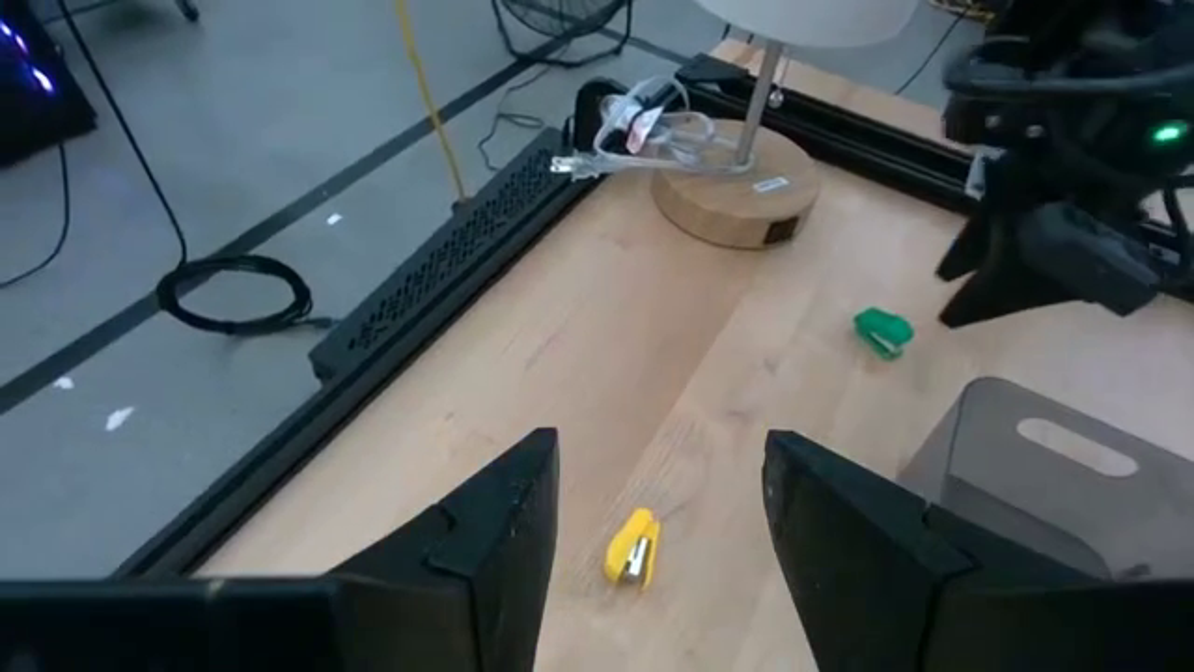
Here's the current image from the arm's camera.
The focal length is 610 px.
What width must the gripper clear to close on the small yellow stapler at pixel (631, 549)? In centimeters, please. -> Approx. 2.5 cm.
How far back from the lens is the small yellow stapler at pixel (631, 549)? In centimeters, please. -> Approx. 31.6 cm.
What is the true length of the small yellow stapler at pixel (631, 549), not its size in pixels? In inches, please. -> Approx. 1.5 in.
